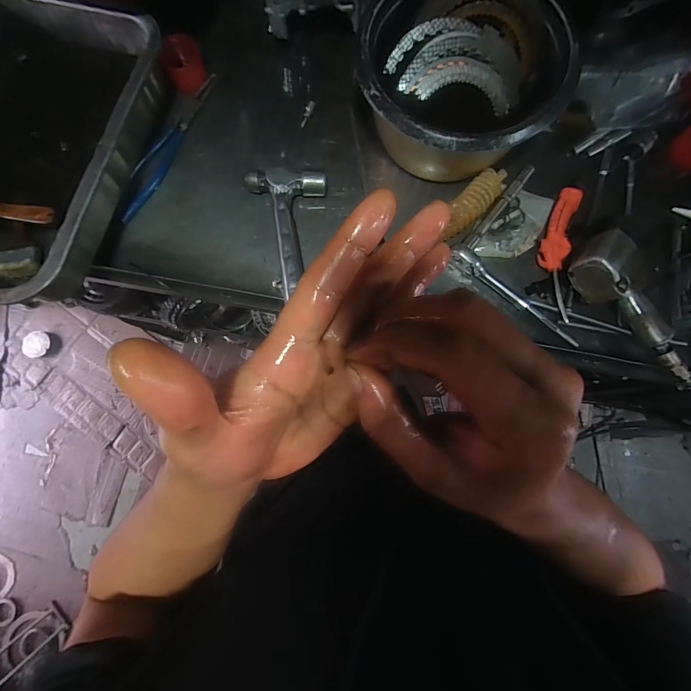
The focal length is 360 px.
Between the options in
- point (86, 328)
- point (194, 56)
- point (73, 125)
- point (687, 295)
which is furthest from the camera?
point (86, 328)

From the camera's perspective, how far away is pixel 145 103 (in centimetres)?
57.5

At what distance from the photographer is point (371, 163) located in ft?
2.053

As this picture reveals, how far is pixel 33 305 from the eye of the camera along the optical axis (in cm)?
145.3

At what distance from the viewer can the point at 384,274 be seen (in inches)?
6.72

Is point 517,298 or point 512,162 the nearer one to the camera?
point 517,298

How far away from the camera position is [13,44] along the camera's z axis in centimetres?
63.5

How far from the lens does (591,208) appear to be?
60.7cm

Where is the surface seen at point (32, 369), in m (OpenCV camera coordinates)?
(-1.219, 0.094, 1.406)

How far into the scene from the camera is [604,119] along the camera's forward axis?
59.2 centimetres

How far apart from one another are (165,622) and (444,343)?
0.280 meters

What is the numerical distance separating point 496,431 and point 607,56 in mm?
805

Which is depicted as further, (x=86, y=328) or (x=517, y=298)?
(x=86, y=328)

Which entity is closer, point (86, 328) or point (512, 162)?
point (512, 162)

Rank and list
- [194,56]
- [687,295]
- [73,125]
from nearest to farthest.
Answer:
[687,295] < [194,56] < [73,125]

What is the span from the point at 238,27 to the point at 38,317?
1.407 meters

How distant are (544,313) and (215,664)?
591mm

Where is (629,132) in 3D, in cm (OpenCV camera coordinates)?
(47.9, -36.0, 60.8)

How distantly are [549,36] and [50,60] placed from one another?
873 millimetres

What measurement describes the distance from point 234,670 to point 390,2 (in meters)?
0.751

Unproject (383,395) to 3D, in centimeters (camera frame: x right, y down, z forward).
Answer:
(1.7, 2.2, 15.7)

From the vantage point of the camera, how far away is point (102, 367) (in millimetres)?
1445

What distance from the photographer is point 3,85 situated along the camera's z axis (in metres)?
0.689
